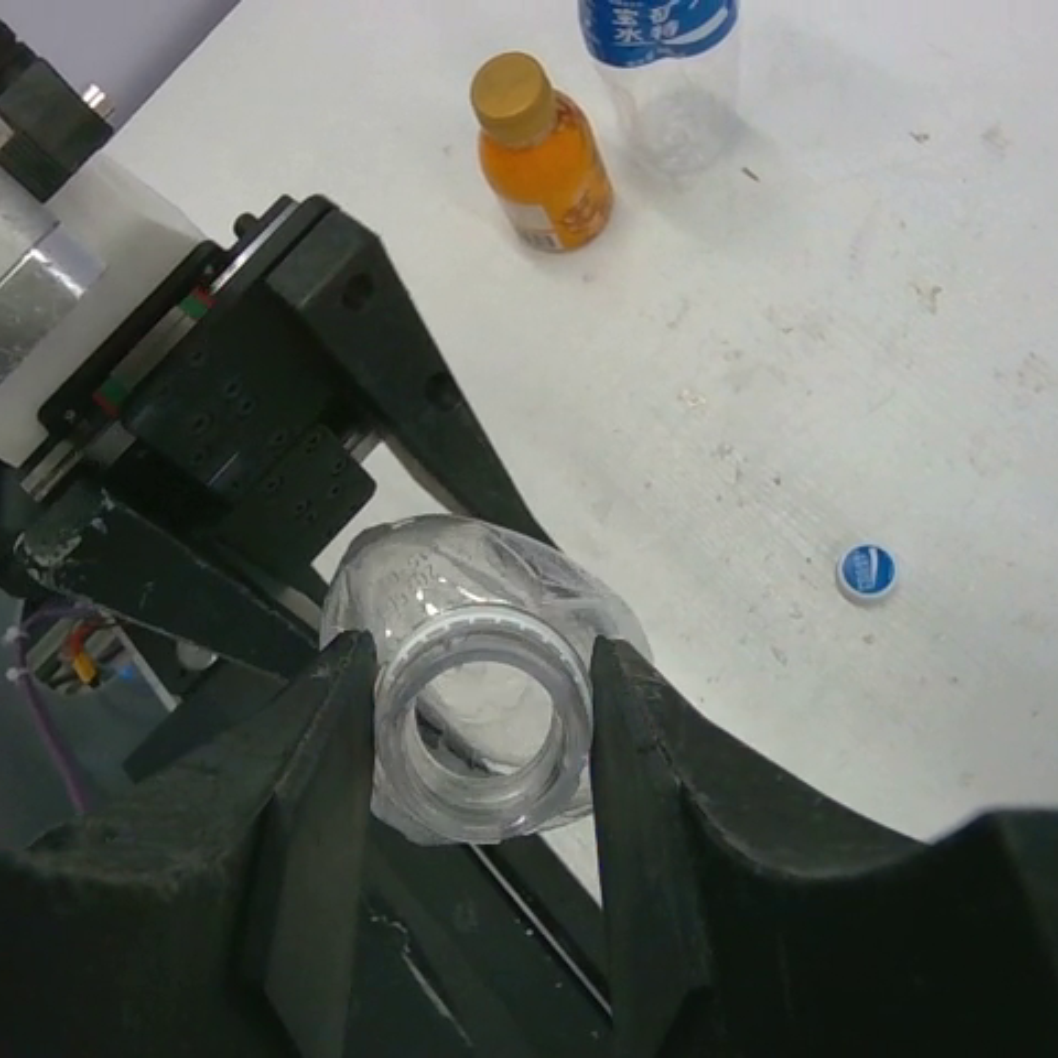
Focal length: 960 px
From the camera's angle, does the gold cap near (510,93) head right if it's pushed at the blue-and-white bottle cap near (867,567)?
yes
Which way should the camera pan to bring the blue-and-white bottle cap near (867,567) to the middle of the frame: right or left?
right
